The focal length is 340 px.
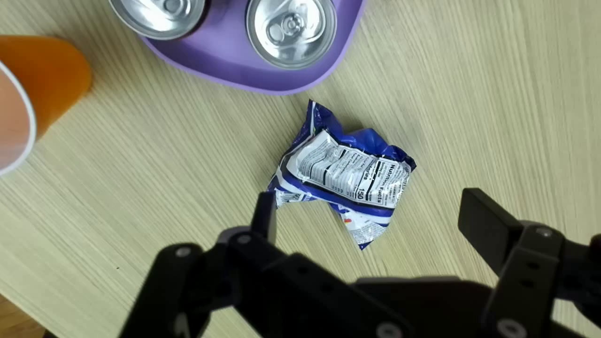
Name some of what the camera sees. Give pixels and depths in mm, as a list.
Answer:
- blue bag [348,173]: 315 mm

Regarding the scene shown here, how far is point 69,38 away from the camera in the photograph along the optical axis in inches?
11.53

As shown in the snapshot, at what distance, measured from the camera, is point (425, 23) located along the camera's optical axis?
311 millimetres

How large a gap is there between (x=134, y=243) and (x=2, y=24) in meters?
0.233

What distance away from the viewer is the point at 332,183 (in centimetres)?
31.6

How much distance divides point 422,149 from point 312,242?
0.537 feet

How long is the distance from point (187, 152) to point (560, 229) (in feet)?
1.490

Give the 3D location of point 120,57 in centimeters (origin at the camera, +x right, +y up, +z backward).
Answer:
(-16.0, 9.8, -30.3)

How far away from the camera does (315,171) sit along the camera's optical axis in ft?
1.014

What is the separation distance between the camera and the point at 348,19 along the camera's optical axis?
301mm

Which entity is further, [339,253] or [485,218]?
[339,253]

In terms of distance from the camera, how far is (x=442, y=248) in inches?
16.90

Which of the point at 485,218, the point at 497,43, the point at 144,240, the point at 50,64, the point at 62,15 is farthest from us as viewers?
the point at 144,240

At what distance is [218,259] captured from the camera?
0.371 ft

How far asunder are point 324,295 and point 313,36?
0.164m

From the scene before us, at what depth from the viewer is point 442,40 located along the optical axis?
12.53 inches

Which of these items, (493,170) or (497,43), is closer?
(497,43)

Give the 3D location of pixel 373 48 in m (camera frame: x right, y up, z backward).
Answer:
(0.065, 0.111, -0.316)
